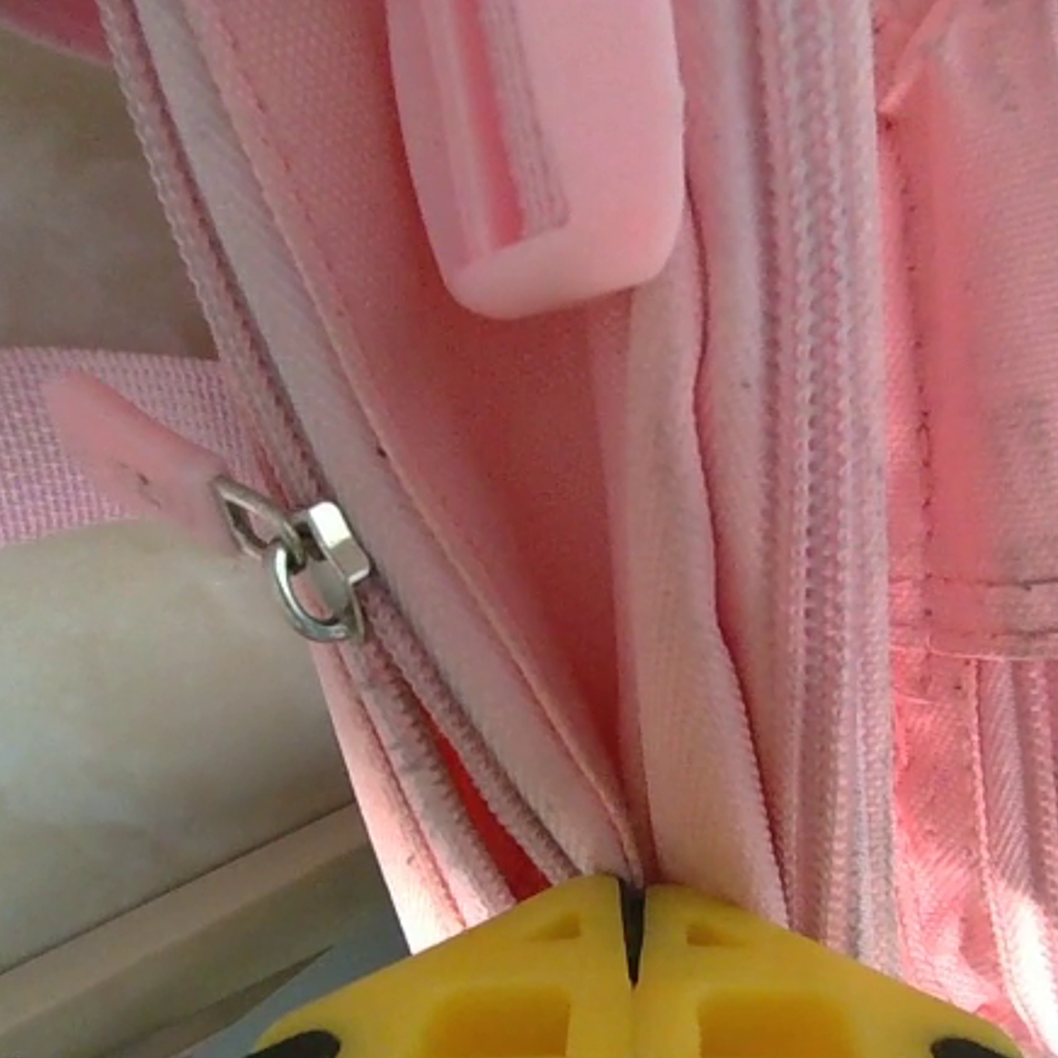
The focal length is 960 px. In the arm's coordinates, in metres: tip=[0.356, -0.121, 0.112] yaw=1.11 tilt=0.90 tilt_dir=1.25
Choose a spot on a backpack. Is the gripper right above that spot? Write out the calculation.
Backpack: pixel (726, 418)
Where the gripper would land: (162, 669)
Error right in the image: about 0.004 m
Error up in the image: about 0.051 m
Image right, in the arm's axes = (cos(yaw), sin(yaw)) = (cos(1.11), sin(1.11)) = (0.445, 0.896)
Image up, in the arm's axes = (-sin(yaw), cos(yaw)) = (-0.896, 0.445)
Move = error right * image right + error up * image up = 0.004 * (0.445, 0.896) + 0.051 * (-0.896, 0.445) = (-0.044, 0.026) m
New position = tip + move = (0.356, -0.121) + (-0.044, 0.026) = (0.312, -0.095) m
Distance to move = sqrt((-0.044)^2 + 0.026^2) = 0.051 m
Lined up (within 0.02 m)? 0.051 >= 0.02, so no
